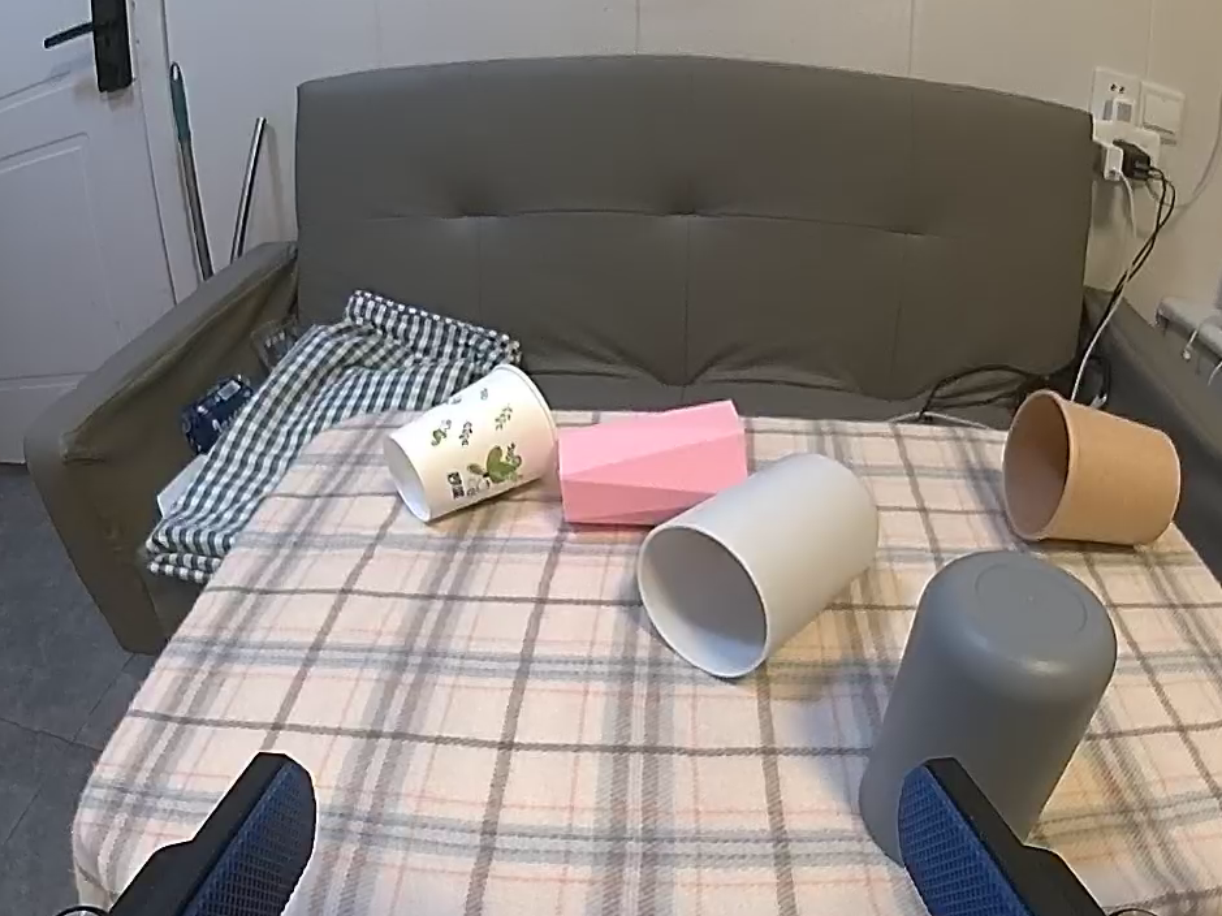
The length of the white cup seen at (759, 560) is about 0.117 meters.
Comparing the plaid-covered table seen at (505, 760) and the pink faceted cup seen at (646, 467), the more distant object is the pink faceted cup.
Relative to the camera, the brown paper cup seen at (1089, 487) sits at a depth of 0.375 meters.
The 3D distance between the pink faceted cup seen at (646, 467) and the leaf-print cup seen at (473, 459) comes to 0.093 meters.
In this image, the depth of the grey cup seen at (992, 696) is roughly 0.209 meters.
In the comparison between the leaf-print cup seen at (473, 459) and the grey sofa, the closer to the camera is the leaf-print cup.
